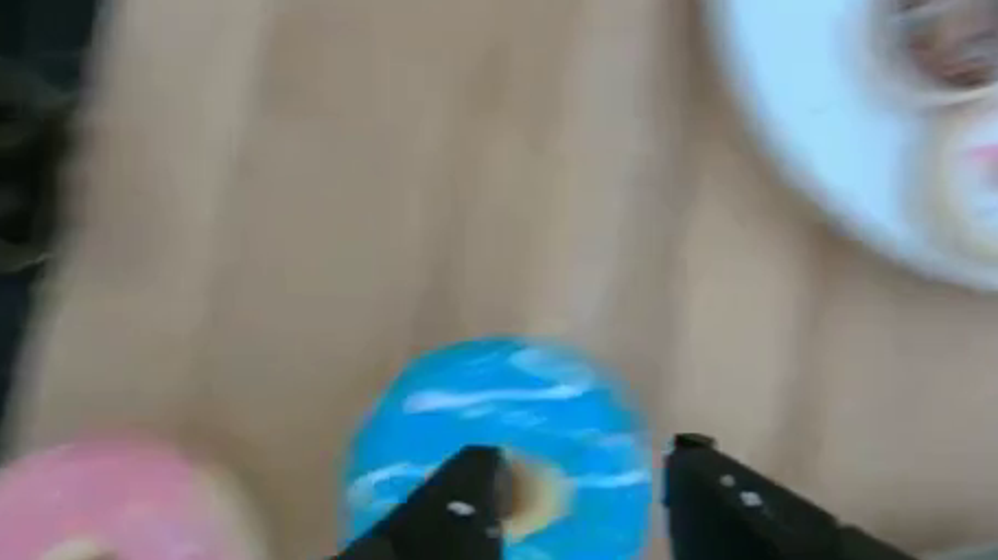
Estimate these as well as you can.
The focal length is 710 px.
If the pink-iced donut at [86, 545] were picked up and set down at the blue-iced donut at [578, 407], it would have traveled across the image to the right.
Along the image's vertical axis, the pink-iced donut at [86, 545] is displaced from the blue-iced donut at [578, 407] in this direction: down.
